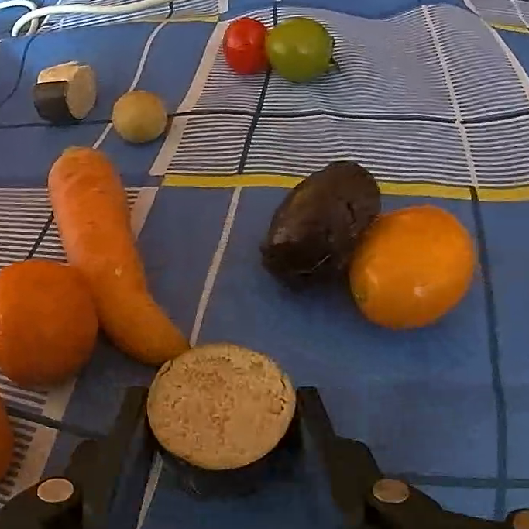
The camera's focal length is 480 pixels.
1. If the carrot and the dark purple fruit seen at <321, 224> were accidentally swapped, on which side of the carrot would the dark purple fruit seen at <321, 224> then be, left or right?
left
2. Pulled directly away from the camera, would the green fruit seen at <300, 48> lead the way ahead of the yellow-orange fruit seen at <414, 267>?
yes
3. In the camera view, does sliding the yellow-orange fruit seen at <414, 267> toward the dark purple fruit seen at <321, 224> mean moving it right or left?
left
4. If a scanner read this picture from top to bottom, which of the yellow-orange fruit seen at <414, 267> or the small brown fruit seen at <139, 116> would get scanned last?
the yellow-orange fruit
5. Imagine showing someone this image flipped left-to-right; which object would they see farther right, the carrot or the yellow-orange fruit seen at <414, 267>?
the carrot
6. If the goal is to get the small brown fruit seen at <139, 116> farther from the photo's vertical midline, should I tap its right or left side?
right
